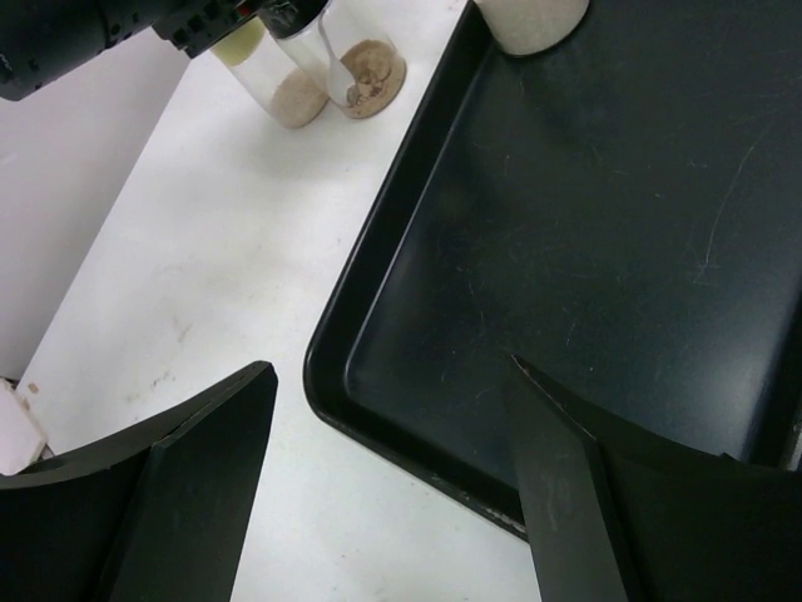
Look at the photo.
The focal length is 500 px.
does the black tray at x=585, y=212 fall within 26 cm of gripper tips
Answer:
Yes.
